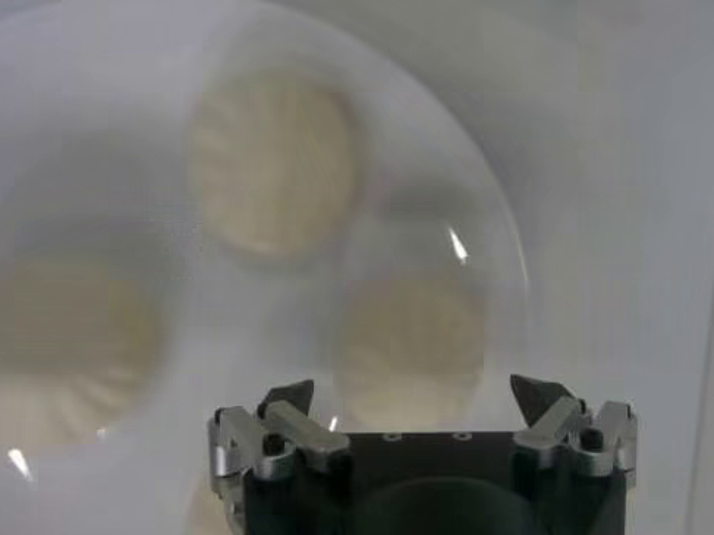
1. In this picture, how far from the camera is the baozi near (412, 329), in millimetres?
260 millimetres
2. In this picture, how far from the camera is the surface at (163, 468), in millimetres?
233 millimetres
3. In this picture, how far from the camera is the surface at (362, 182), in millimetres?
249 millimetres
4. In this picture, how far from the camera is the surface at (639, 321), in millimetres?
302 millimetres
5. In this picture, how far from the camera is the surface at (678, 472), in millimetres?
313 millimetres
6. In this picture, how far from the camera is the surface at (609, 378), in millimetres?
297 millimetres
